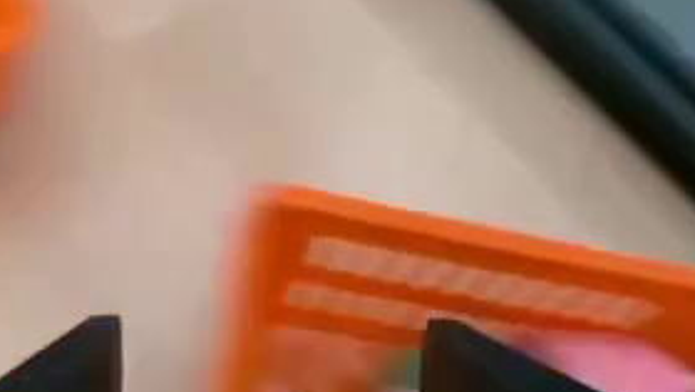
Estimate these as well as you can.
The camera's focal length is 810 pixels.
Operator: What's the camera depth reading for pixel <564, 135>?
A) 43.7 cm B) 74.8 cm C) 14.9 cm D) 25.5 cm
Robot: D
Operator: What is the depth value of pixel <681, 336>?
A) 18.9 cm B) 38.2 cm C) 9.3 cm D) 77.4 cm
Robot: A
Operator: pixel <107, 169> further than 10 cm from cam
A) No B) Yes
Robot: B
Operator: Which of these is closer to the viewer: pixel <155, 26> or pixel <311, 284>?
A) pixel <155, 26> B) pixel <311, 284>
Robot: B
Operator: Give me the direct distance from pixel <207, 318> to pixel <681, 336>.
A) 11.0 cm B) 18.0 cm
Robot: A
Operator: Pixel <150, 284> — depth?
A) 20.9 cm B) 33.9 cm
Robot: A
Operator: What's the distance from my viewpoint to pixel <207, 318>?
A) 11.6 cm B) 38.0 cm C) 21.0 cm
Robot: C
Operator: Tell me how far it is between pixel <150, 284> and pixel <564, 135>.
A) 22.1 cm B) 37.5 cm C) 13.1 cm D) 63.4 cm
Robot: C
